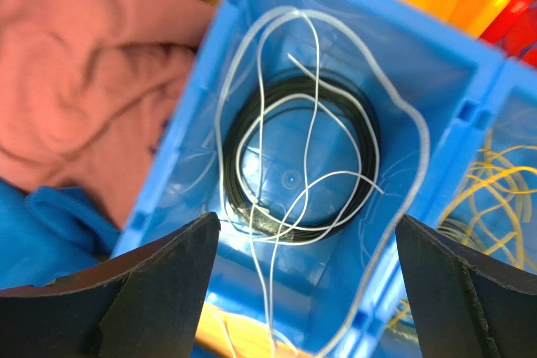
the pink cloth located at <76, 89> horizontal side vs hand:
Left.
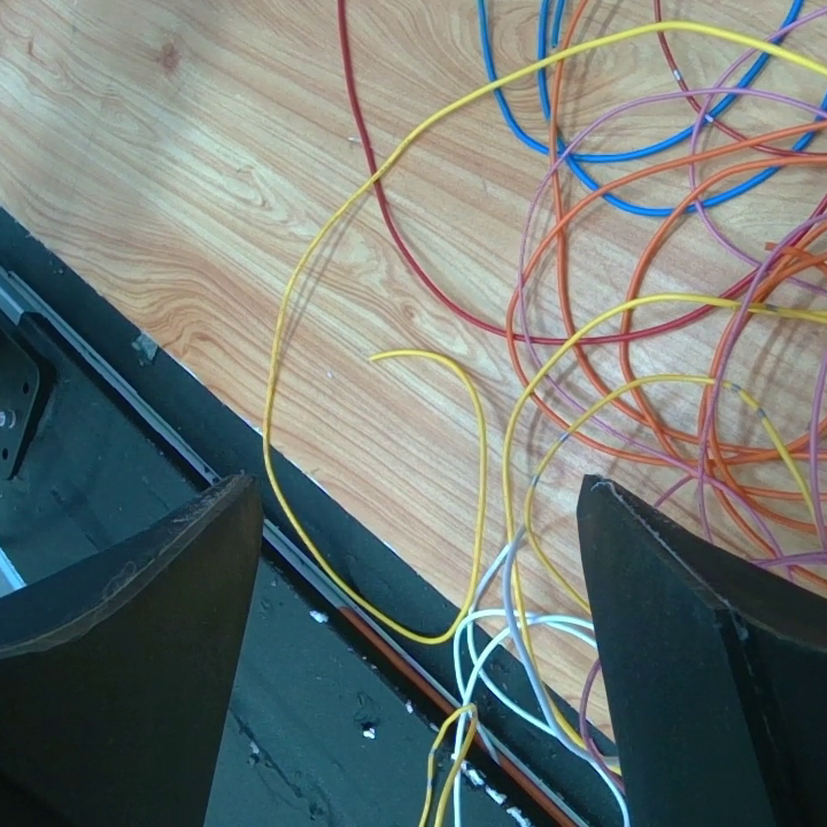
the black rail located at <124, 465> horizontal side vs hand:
Left.
